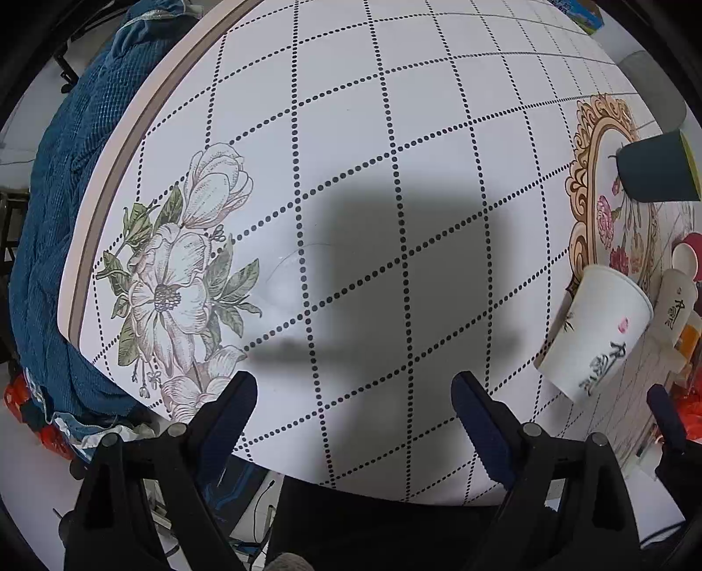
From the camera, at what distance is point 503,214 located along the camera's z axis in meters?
0.225

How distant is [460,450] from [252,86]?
1.472ft

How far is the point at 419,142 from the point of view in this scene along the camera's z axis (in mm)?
210

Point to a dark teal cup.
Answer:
[658,167]

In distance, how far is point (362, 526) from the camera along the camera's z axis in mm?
252

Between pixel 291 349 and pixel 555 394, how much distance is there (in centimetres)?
33.2

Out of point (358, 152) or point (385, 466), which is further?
point (385, 466)

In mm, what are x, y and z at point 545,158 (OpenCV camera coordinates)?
(223, -161, 220)

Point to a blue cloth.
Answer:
(66, 220)

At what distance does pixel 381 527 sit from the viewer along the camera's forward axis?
253 mm

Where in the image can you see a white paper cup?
[595, 334]

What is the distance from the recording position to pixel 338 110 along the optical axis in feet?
0.658

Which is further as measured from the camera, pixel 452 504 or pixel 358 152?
pixel 452 504

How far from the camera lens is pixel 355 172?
21.0 centimetres

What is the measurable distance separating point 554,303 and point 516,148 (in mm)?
177

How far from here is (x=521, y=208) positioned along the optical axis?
22.6 cm

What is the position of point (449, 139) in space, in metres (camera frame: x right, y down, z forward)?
(0.092, -0.150, 0.211)

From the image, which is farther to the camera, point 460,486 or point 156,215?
point 460,486

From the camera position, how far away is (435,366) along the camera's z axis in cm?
23.9

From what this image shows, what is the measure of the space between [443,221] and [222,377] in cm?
24.7
